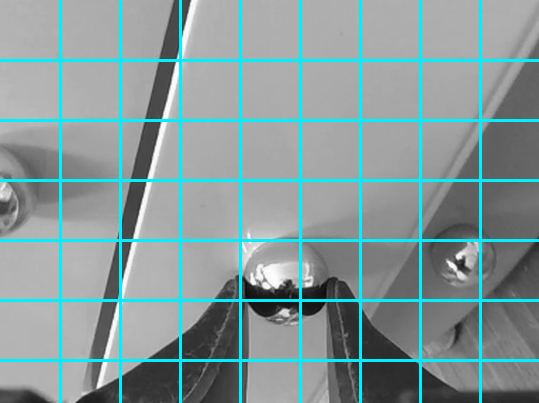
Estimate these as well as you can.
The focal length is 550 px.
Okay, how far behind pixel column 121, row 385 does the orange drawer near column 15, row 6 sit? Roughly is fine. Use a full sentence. The distance from the camera to the orange drawer near column 15, row 6 exceeds that to pixel column 121, row 385 by 4 cm.
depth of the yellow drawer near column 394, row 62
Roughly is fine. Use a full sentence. The yellow drawer near column 394, row 62 appears at a camera distance of 11 cm.
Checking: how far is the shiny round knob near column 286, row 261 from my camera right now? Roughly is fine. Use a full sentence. The image puts the shiny round knob near column 286, row 261 at a depth of 13 cm.
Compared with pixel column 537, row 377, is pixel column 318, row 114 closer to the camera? Yes
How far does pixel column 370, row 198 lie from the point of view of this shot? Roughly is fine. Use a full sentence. Measured from the camera, pixel column 370, row 198 is 13 cm away.
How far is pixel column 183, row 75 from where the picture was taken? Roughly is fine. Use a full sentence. The range from the camera to pixel column 183, row 75 is 11 cm.
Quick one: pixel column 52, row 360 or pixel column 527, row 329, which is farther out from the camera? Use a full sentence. Of pixel column 527, row 329 and pixel column 52, row 360, the one with the larger depth is pixel column 527, row 329.
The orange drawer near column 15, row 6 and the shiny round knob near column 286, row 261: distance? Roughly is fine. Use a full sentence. The real-world distance between the orange drawer near column 15, row 6 and the shiny round knob near column 286, row 261 is approximately 8 cm.
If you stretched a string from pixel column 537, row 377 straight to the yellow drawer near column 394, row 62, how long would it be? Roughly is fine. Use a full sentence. distance from pixel column 537, row 377 to the yellow drawer near column 394, row 62 is roughly 17 cm
